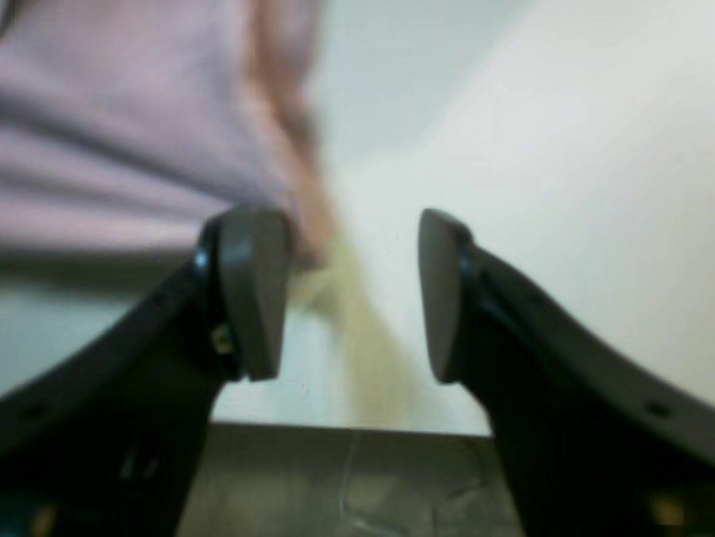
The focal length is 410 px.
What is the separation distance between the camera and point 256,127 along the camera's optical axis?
12.7 cm

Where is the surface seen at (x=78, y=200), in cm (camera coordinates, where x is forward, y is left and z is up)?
(11.8, 8.2, 2.0)

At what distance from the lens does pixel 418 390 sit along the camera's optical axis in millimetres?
166

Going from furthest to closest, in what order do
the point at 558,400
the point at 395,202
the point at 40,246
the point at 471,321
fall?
the point at 395,202 > the point at 40,246 > the point at 471,321 > the point at 558,400

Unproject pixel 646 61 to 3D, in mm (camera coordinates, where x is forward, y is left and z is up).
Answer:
(163, -115, 82)

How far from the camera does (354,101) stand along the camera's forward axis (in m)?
0.141

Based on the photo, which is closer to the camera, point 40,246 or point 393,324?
point 40,246

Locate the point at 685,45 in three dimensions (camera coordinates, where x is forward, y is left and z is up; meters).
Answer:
(0.166, -0.133, 0.090)

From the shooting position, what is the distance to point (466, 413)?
17.2 cm

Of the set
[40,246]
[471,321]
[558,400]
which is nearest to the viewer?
[558,400]

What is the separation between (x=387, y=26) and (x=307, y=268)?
0.287ft

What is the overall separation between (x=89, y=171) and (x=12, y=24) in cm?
5.1

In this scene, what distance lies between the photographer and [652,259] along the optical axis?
0.181m

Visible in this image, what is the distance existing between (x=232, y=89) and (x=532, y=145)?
4.41 inches

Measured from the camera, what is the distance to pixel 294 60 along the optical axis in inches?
5.31

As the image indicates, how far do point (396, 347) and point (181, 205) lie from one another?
93 mm

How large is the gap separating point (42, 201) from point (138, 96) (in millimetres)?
42

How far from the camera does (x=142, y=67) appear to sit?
0.414 feet

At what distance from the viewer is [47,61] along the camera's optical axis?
0.119 metres

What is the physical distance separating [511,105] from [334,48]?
0.069 meters

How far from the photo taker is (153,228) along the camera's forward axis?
12.2 cm

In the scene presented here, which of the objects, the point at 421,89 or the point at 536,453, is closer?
the point at 536,453

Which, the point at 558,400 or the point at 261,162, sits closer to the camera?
the point at 558,400
